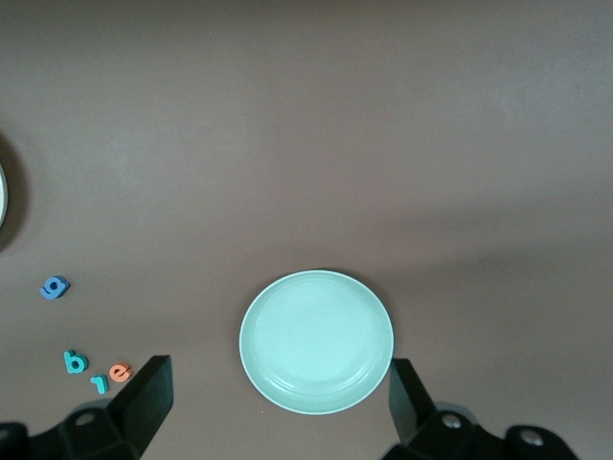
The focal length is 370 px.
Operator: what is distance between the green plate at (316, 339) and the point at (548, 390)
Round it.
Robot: 33 cm
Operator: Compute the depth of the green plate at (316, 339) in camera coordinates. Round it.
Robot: 50 cm
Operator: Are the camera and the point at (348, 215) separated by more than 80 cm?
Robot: no
